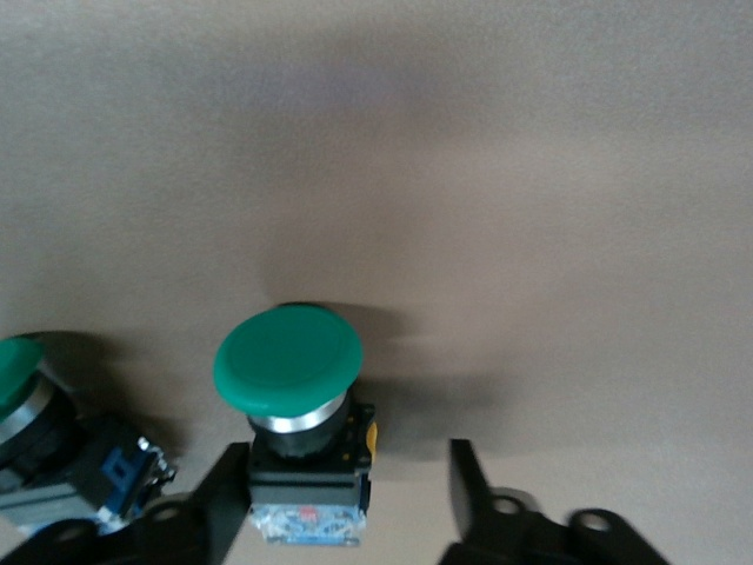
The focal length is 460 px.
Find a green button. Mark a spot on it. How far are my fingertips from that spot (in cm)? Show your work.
Where the fingertips would meet: at (351, 460), depth: about 16.4 cm
Green button: at (291, 358), depth: about 11.7 cm
Forward = object depth - fingertip depth = 11.7 - 16.4 = -4.7 cm
Right of the fingertips: about -1.2 cm
Down from the fingertips: about -4.4 cm
Total distance = sqrt(forward^2 + right^2 + down^2) = sqrt((-4.7)^2 + (-1.2)^2 + (-4.4)^2) = 6.5 cm
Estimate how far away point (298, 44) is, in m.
0.098
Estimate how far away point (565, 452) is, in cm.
16.2
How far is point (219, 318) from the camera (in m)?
0.138
